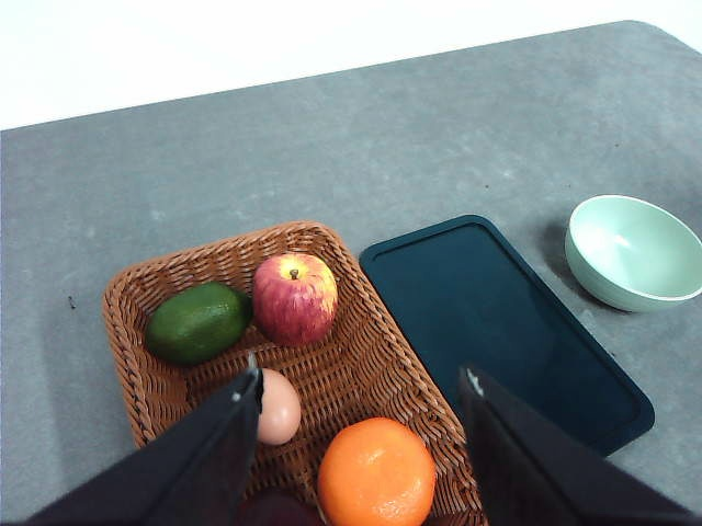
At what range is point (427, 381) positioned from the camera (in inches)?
14.51

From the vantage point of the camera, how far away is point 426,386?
1.202 ft

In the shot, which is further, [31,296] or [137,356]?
[31,296]

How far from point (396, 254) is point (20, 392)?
1.153ft

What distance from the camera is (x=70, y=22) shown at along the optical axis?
1.813 ft

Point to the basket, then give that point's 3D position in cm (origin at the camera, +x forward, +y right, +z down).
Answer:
[330,247], at (45.0, -3.1, -1.4)

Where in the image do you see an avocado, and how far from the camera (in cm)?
(199, 322), 38.4 cm

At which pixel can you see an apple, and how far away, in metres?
(294, 299), 0.386 metres

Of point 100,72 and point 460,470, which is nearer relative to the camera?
point 460,470

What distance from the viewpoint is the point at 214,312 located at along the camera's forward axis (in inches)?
15.42

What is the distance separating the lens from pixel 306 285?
391 mm

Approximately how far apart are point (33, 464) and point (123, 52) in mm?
467

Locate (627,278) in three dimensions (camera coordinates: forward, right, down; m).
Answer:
(0.545, 0.285, 0.018)

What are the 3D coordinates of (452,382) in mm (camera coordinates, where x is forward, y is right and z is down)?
(433, 76, 105)

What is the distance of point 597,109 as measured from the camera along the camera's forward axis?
76.8 cm

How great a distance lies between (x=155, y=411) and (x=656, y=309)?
1.498 ft

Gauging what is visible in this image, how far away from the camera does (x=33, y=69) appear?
567 mm

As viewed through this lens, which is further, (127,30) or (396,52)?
(396,52)

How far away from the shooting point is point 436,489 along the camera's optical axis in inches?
13.65

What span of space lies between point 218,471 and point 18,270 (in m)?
0.484

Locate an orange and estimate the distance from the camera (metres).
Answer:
(375, 475), 0.315 metres
